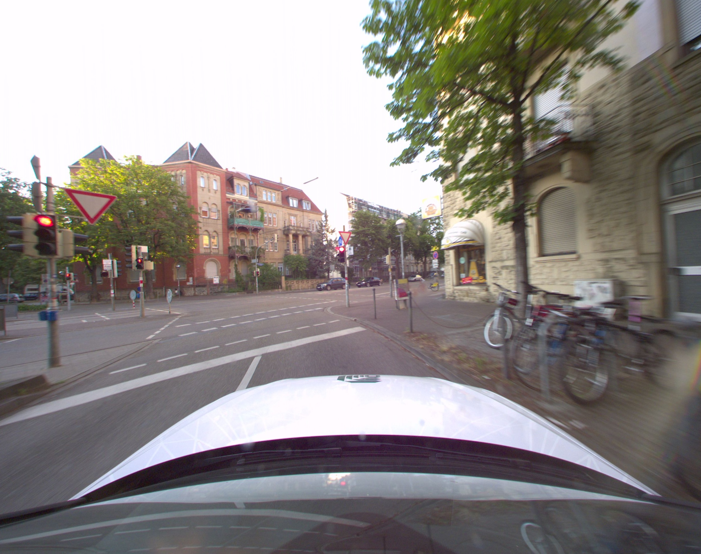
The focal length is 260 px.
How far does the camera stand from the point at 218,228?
116 feet

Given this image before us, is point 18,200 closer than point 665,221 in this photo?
No

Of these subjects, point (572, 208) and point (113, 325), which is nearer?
point (572, 208)

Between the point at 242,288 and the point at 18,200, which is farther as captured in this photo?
the point at 242,288

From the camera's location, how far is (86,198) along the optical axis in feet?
19.3

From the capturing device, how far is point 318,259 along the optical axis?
4163cm

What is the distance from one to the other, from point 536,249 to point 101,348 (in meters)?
12.9

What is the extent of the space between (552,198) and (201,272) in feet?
119

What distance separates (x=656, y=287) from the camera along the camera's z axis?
5.73 meters

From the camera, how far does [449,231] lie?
11.1 m

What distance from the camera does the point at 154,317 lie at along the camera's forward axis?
12501mm

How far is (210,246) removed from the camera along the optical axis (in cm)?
3456

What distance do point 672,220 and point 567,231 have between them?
7.04 feet

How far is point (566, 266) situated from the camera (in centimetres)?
754

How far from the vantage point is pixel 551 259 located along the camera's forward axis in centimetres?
794

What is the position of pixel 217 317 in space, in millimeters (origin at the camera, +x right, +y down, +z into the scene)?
(-6196, 1893, 11807)

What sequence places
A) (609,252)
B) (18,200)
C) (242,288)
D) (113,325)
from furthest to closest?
(242,288) → (18,200) → (113,325) → (609,252)

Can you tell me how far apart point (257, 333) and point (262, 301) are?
1298 centimetres

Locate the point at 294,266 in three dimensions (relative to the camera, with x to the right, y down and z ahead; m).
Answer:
(-9.00, -1.27, 38.50)

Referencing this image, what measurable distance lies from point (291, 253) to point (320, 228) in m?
6.27

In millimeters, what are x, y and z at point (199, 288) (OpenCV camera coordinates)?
(-19377, 1613, 32544)

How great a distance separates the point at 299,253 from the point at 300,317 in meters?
34.8

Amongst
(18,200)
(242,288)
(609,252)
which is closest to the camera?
(609,252)
